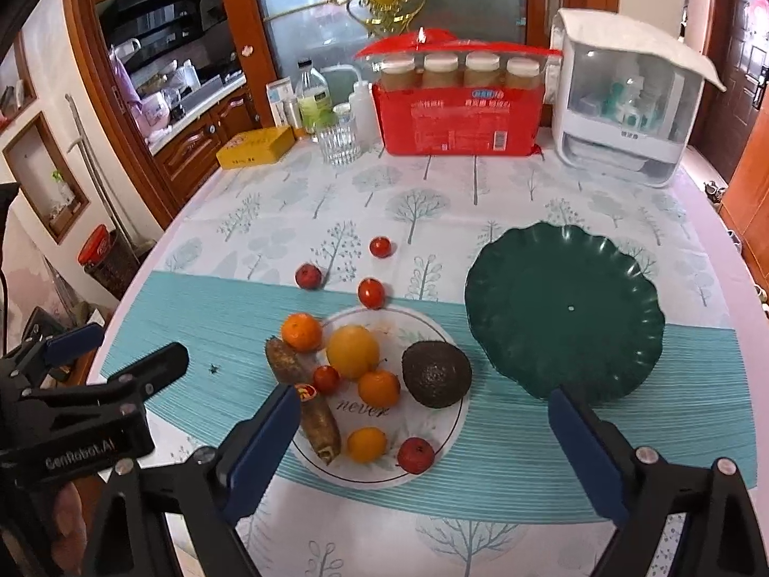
If this photo were flipped top-to-bottom, on which side would the green plate at <560, 307> appear, right or left?
Answer: Right.
Would the green plate at <560, 307> be in the half of this photo touching the neighbouring image if the neighbour went on the left?
Answer: No.
